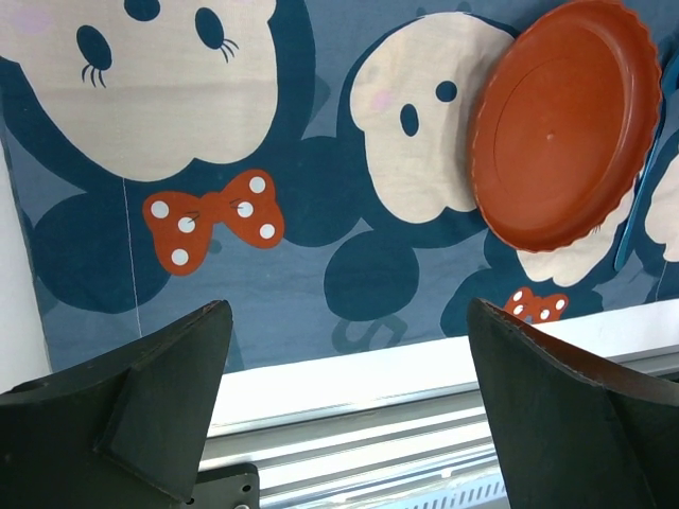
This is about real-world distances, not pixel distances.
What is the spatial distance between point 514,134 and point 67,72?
10.82 inches

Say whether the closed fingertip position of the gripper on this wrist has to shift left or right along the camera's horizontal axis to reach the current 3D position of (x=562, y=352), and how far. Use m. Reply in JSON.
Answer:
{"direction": "right", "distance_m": 0.049}

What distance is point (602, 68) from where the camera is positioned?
303 mm

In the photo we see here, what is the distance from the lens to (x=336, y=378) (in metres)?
0.320

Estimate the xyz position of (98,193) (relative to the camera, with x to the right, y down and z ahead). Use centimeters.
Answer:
(-13.2, -3.3, 21.9)

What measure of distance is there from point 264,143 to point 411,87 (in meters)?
0.099

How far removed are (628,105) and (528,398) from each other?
12.77 inches

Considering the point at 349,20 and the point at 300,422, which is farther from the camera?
the point at 300,422

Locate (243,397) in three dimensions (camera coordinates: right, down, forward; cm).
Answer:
(-7.3, 10.2, 29.6)

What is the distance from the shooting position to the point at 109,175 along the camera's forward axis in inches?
8.59

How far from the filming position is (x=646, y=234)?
39.1 centimetres

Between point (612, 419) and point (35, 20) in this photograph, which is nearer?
point (612, 419)

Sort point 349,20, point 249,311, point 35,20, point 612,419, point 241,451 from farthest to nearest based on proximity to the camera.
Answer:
1. point 241,451
2. point 249,311
3. point 349,20
4. point 35,20
5. point 612,419

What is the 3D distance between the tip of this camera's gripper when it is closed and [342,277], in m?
0.139

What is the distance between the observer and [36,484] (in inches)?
2.43

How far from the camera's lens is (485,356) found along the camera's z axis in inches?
5.07

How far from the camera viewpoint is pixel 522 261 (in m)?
0.343

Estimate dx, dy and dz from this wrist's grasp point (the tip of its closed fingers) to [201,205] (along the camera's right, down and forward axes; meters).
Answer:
(-0.084, -0.048, 0.090)

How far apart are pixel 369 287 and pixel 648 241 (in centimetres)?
29.3

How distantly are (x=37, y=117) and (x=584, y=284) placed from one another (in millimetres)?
424

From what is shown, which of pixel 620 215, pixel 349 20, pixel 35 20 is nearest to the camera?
pixel 35 20

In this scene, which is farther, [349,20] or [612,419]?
[349,20]

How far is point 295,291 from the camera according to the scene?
27.9 centimetres

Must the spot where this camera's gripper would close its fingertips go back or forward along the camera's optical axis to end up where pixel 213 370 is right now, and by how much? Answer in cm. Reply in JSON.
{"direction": "back", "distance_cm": 1.9}

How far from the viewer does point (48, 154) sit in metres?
0.205

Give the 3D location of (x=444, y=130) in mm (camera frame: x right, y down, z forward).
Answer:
(67, -84, 278)

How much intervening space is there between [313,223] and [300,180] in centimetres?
2.9
